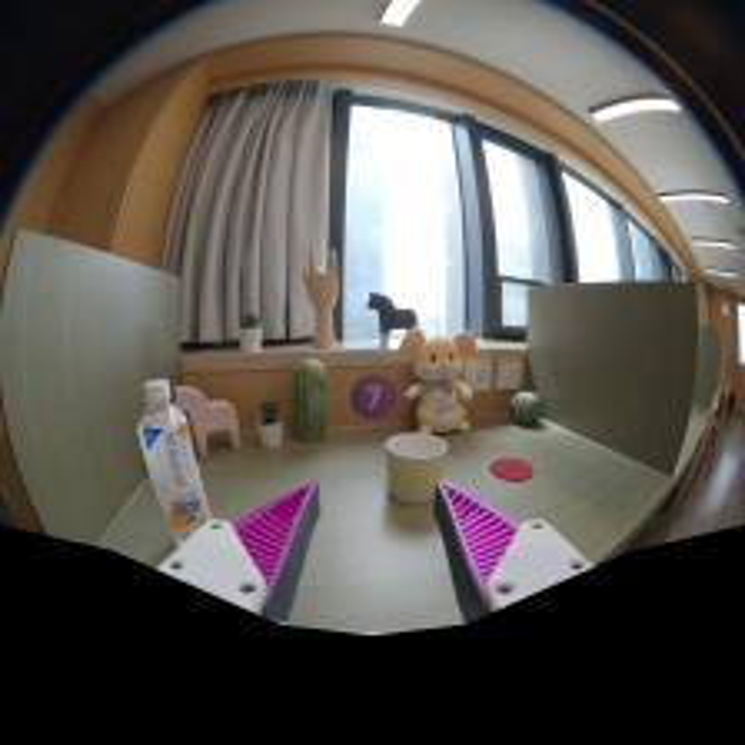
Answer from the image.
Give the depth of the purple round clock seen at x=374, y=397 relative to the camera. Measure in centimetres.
About 74.5 cm.

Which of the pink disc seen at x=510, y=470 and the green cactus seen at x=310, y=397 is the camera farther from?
The green cactus.

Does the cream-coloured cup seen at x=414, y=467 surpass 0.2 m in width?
No.

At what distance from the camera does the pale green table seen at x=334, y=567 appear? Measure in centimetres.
About 28.0 cm.

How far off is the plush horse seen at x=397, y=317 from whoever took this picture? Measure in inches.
About 31.3 in.

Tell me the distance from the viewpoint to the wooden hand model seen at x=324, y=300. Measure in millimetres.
About 775 mm.

